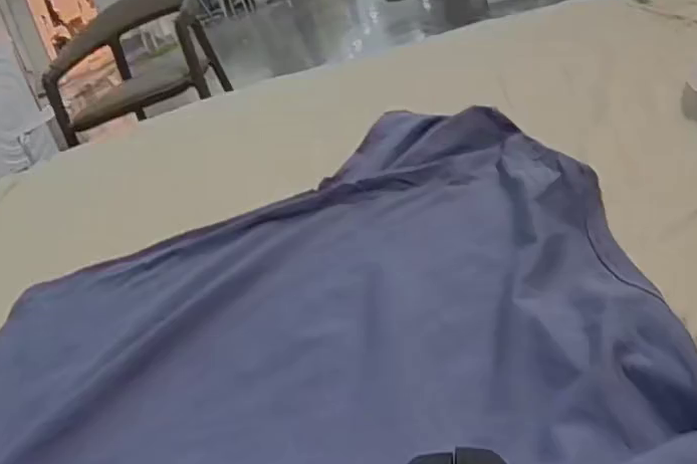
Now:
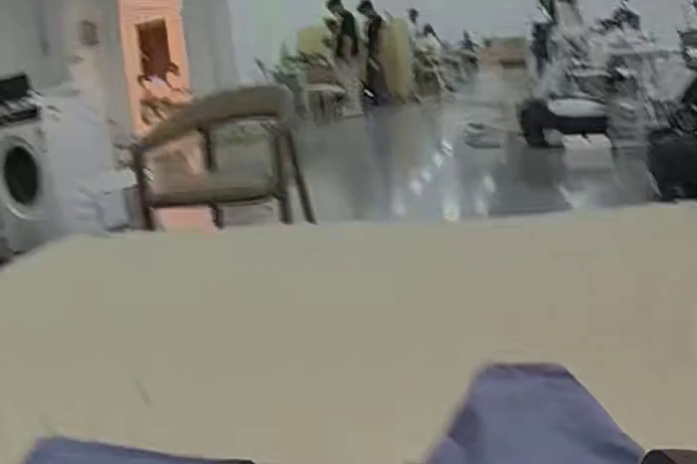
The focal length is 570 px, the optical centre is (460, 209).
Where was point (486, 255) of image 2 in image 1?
[397, 75]
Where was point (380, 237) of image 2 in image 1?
[298, 81]
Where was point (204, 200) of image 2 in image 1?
[125, 108]
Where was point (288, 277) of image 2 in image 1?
[203, 143]
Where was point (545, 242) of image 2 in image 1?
[457, 52]
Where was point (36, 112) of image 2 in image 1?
out of view
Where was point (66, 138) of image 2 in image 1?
out of view
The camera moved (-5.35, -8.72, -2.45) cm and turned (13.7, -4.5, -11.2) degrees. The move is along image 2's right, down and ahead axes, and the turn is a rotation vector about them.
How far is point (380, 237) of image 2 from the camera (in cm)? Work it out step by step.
In image 1: (298, 81)
Lens distortion: too large to triangulate
Depth by eye ≈ 115.1 cm
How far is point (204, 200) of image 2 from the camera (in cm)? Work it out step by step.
In image 1: (125, 108)
Lens distortion: too large to triangulate
Depth by eye ≈ 187.0 cm
